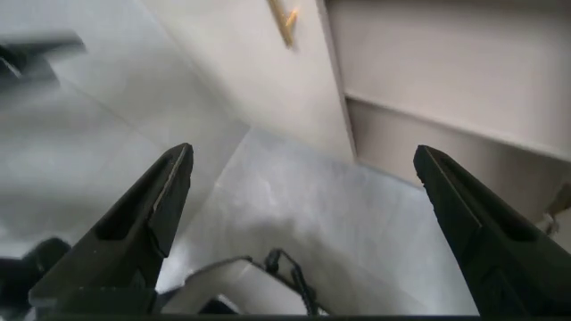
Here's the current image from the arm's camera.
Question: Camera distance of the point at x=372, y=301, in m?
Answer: 0.747 metres

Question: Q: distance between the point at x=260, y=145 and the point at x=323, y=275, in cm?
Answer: 46.6 centimetres

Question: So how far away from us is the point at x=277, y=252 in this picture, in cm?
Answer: 73.7 centimetres

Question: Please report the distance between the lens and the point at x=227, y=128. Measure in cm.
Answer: 98.1 centimetres

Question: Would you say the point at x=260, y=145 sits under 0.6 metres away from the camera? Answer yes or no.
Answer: no

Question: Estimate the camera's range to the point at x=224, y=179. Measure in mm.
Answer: 1053 millimetres

